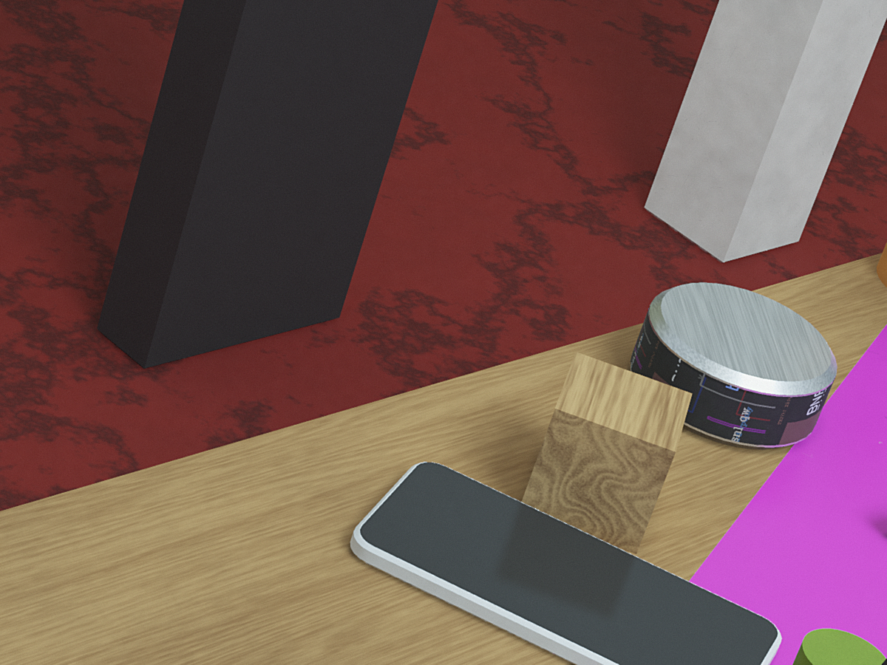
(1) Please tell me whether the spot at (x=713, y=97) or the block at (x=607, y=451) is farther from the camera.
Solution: spot at (x=713, y=97)
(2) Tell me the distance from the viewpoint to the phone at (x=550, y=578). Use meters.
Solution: 1.11
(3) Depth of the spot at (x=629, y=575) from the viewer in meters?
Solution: 1.13
